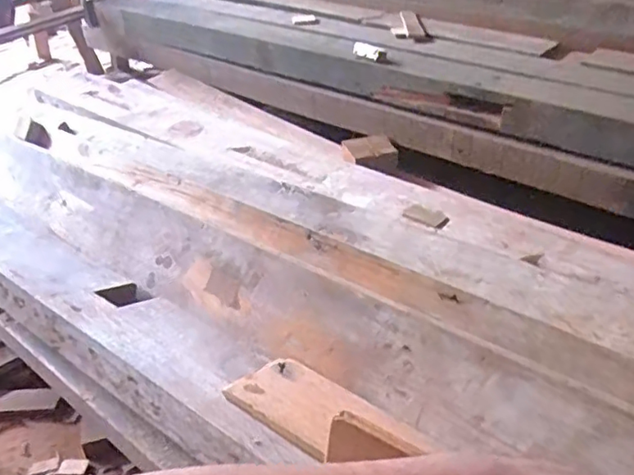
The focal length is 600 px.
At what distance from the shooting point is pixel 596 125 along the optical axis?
39.57 inches

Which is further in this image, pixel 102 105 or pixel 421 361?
pixel 102 105

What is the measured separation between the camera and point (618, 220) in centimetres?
104.5

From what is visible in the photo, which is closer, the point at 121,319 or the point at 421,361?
the point at 421,361

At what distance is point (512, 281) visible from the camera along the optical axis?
2.457 feet

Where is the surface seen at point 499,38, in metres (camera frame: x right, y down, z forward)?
(0.411, -0.448, 1.355)

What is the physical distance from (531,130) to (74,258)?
808mm

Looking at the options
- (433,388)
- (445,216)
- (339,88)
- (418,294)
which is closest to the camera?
(433,388)

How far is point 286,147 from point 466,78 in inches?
14.94

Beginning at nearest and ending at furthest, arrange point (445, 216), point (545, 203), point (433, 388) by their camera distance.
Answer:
point (433, 388)
point (445, 216)
point (545, 203)

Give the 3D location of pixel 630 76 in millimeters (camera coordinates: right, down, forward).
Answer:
(579, -297, 1109)

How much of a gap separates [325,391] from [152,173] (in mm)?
502

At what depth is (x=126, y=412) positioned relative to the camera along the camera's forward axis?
2.154 feet

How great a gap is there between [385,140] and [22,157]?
0.710 m

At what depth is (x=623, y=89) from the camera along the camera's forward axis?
107.2cm

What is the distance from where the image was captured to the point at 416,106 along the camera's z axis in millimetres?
1239

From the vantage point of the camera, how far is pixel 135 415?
0.650m

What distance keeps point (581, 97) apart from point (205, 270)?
72.4 centimetres

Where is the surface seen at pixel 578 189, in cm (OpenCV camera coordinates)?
(46.9, -8.6, 107.7)

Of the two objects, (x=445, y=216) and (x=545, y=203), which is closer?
(x=445, y=216)

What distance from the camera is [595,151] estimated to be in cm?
102.7

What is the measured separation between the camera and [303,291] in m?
0.715

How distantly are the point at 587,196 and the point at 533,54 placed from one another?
349 mm
